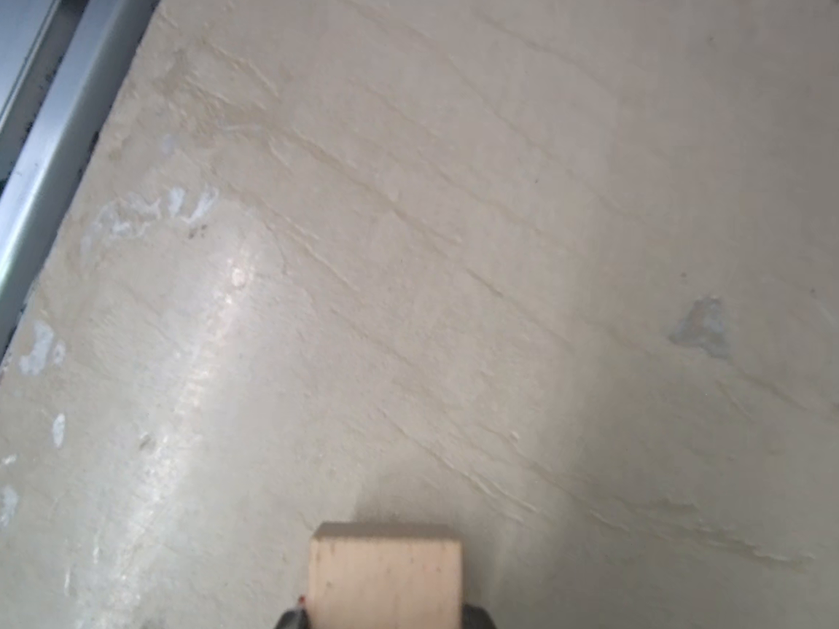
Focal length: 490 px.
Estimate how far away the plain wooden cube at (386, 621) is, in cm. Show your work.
Real size ≈ 2.8 cm
Opposite edges: (309, 620), (461, 623)
Size in the image = √((461 - 309)² + (623 - 620)²) = 152 px
Distance from the camera = focal length × real size / size in the image = 490 × 2.8 / 152 = 9.0 cm
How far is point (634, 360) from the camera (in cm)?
13.4
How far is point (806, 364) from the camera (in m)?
0.136
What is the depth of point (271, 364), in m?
0.130
